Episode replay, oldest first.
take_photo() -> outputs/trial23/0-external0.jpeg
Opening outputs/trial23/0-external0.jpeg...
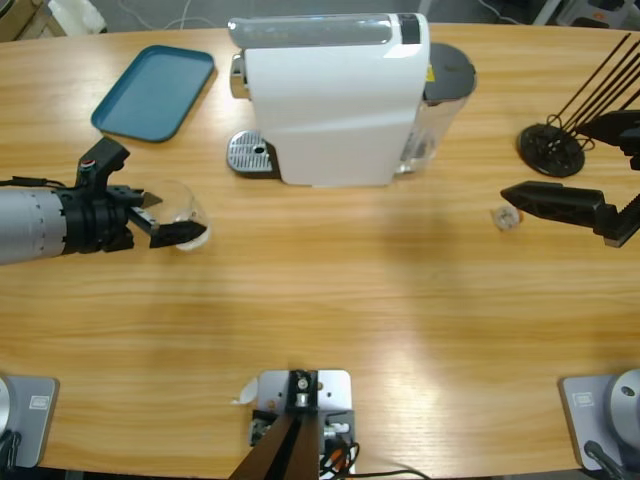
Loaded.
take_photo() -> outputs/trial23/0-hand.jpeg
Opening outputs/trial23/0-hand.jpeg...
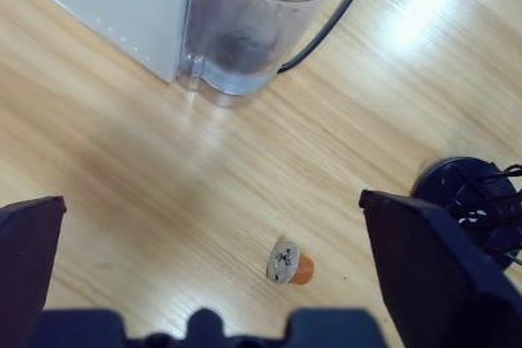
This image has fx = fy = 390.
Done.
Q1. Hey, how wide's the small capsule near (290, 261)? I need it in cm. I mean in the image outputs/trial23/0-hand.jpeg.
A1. 3.8cm.

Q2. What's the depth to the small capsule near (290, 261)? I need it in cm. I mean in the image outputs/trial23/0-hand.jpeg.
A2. 32.2cm.

